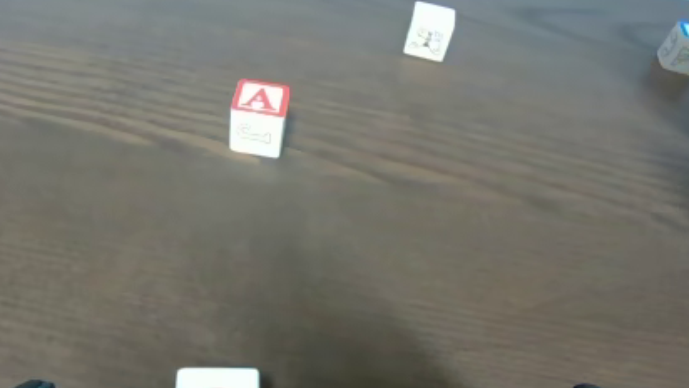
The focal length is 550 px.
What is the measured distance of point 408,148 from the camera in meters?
0.34

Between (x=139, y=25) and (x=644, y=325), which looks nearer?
(x=644, y=325)

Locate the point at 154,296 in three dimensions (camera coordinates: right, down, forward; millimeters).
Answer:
(-86, 47, 239)

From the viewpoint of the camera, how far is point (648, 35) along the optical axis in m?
0.52

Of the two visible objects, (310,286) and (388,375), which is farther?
(310,286)

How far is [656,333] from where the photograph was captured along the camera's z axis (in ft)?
0.92

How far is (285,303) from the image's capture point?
0.820 ft

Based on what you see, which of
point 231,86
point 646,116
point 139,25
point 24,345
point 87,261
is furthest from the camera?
point 646,116

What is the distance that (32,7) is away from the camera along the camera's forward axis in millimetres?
380

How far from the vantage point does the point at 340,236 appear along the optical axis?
284 millimetres

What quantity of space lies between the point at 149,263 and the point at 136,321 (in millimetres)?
32

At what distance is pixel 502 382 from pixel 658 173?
0.21 m

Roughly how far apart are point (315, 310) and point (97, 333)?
9.6 centimetres

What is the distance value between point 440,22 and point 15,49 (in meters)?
0.29

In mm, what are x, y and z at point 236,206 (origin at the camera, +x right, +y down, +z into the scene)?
(-57, 7, 285)

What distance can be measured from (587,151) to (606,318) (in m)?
0.14

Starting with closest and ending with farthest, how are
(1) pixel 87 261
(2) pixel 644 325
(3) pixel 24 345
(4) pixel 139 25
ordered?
1. (3) pixel 24 345
2. (1) pixel 87 261
3. (2) pixel 644 325
4. (4) pixel 139 25

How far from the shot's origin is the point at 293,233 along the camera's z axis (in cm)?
28.0

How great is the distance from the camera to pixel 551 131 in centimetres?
38.5

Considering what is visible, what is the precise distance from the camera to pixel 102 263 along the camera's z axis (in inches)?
9.67

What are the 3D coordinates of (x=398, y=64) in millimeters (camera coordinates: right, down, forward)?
(39, -95, 409)

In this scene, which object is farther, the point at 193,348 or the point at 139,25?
the point at 139,25

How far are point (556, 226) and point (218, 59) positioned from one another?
0.24 meters
